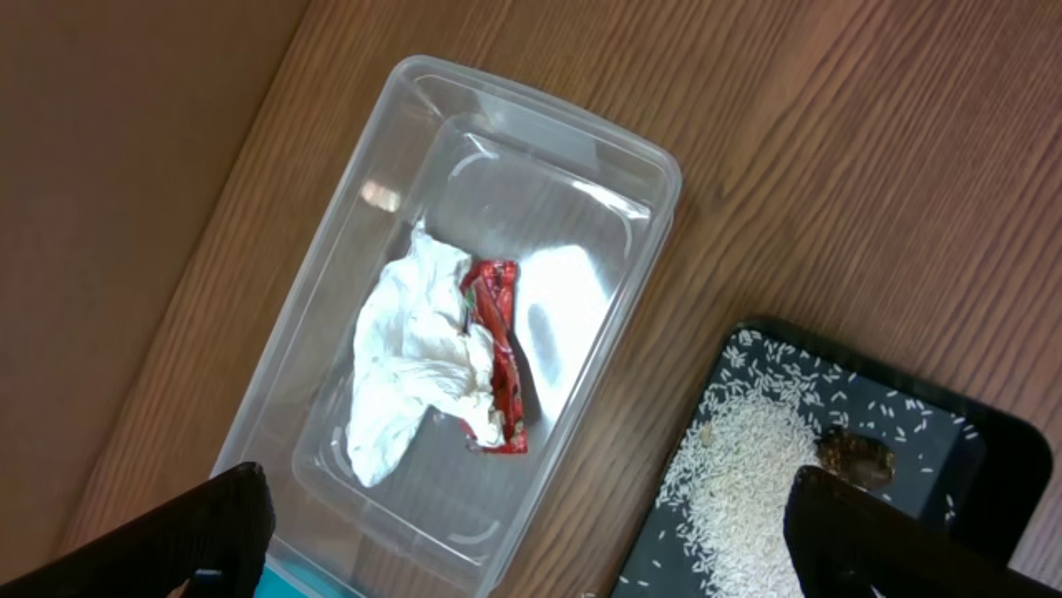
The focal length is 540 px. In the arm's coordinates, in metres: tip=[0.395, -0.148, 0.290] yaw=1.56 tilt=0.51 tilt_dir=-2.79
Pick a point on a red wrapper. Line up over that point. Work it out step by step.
Red wrapper: pixel (488, 284)
Spot straight below the gripper: (608, 364)
Gap right in the picture ≈ -0.085 m
Gap up in the picture ≈ 0.056 m
Picture right, in the arm's axes = (cos(yaw), sin(yaw)) = (cos(1.56), sin(1.56)) = (0.011, 1.000)
Picture up, in the arm's axes = (-sin(yaw), cos(yaw)) = (-1.000, 0.011)
Move = gap right × picture right + gap up × picture up = -0.085 × (0.011, 1.000) + 0.056 × (-1.000, 0.011) = (-0.057, -0.084) m
New position = tip + move = (0.395, -0.148) + (-0.057, -0.084) = (0.338, -0.232) m
Distance to move = √((-0.057)² + (-0.084)²) = 0.102 m
Lined up to begin with (within 0.02 m)? 0.102 ≥ 0.02, so no
